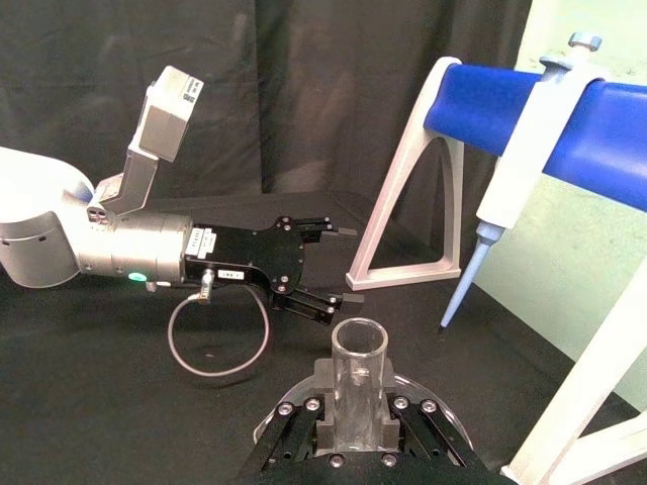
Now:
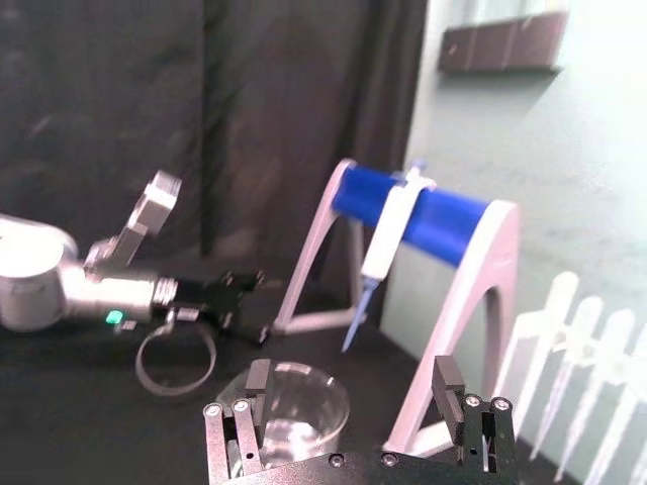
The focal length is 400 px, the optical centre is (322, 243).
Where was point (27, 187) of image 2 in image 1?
[66, 115]
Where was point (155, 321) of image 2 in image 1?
[190, 281]
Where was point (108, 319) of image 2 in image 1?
[132, 278]
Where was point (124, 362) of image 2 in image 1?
[166, 323]
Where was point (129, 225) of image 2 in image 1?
[133, 148]
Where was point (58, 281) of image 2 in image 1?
[61, 229]
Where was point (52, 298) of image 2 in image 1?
[59, 250]
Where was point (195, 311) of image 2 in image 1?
[240, 269]
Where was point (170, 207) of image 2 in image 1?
[184, 118]
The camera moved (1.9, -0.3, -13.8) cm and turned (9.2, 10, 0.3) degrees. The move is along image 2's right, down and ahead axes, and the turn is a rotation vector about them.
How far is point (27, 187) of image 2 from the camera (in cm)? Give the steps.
Match in image 1: (66, 115)
Lens distortion: small
Corrected for the turn = (66, 115) rotated by (-9.2, -10, -0.3) degrees = (-33, 172)
Parallax in x = -33 - 27 = -60 px
Pixels from centre = -33 - 322 = -355 px
Depth = (focal length * move right - pixels from centre * move ahead) / parallax = (400 * 1.9 - (-355) * (-13.8)) / (-60) = (760 - 4899) / (-60) = -4139 / (-60) = 69.0 cm
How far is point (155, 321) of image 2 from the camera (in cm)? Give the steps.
Match in image 1: (190, 281)
Lens distortion: small
Corrected for the turn = (190, 281) rotated by (-9.2, -10, -0.3) degrees = (102, 354)
Parallax in x = 102 - 155 = -53 px
Pixels from centre = 102 - 322 = -220 px
Depth = (focal length * move right - pixels from centre * move ahead) / parallax = (400 * 1.9 - (-220) * (-13.8)) / (-53) = (760 - 3036) / (-53) = -2276 / (-53) = 42.9 cm
